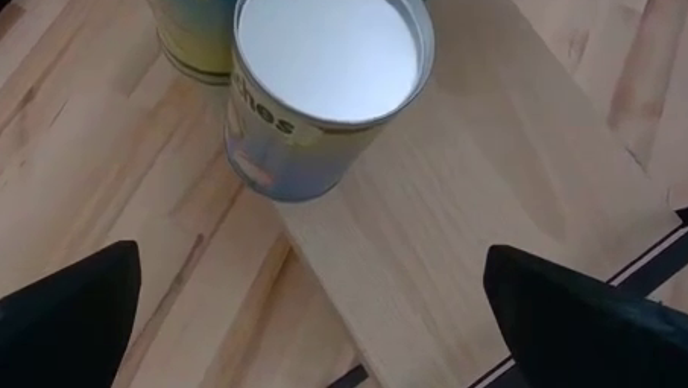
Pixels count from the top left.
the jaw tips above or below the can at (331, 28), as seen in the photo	Below.
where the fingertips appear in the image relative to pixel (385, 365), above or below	Above.
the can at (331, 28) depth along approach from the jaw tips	3.0 inches.
